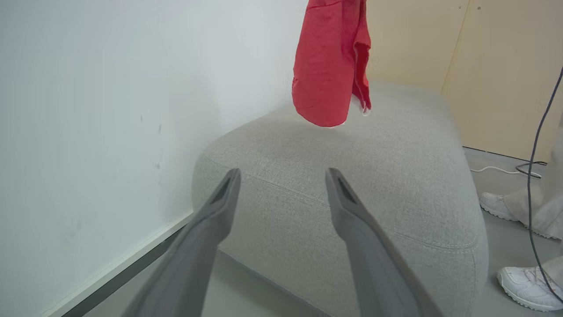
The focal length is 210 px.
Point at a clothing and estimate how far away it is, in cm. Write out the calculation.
Location: (335, 43)
Edges: (294, 63), (366, 63)
Apparent span = 366 - 294 = 72 px
Physical span ~ 11.7 cm
Depth = focal length * physical span / apparent span = 210 * 11.7 / 72 = 34.1 cm
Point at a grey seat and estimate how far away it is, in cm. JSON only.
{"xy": [393, 150], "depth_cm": 42.2}
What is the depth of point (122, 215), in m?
0.47
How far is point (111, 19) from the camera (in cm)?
35.9
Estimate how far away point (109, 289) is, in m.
0.48
